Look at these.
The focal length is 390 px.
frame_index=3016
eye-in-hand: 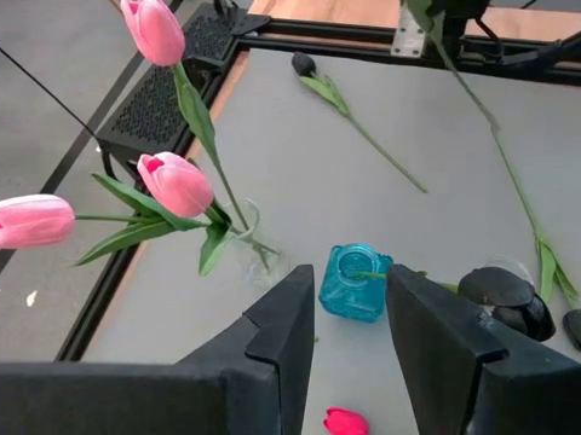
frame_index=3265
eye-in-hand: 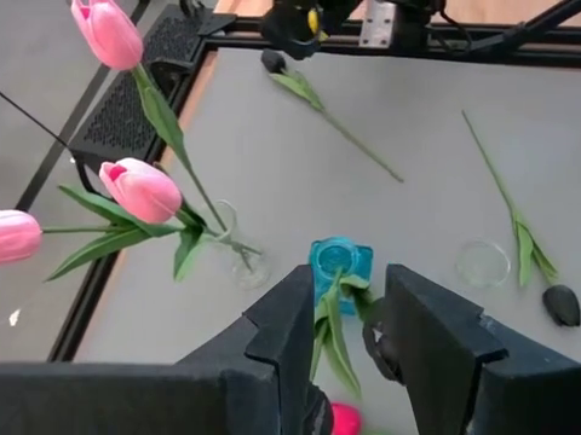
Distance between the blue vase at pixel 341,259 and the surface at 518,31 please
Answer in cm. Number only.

49.0

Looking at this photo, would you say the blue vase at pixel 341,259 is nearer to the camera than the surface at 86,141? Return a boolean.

True

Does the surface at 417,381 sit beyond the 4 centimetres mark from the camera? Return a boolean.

True

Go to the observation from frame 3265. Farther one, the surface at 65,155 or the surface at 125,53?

surface at 65,155

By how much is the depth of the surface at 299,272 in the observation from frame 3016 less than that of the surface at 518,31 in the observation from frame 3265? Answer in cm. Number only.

48.2

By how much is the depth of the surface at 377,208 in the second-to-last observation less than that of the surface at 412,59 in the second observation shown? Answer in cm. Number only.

10.1

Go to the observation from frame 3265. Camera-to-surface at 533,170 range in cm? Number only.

51.3

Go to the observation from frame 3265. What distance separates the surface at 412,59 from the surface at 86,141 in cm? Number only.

85.5

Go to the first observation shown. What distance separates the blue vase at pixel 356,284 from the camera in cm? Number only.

36.5

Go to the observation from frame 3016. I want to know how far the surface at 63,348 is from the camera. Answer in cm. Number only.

50.2

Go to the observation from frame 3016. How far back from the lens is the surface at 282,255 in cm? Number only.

52.5

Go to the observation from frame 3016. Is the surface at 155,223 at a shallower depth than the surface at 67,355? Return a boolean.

True

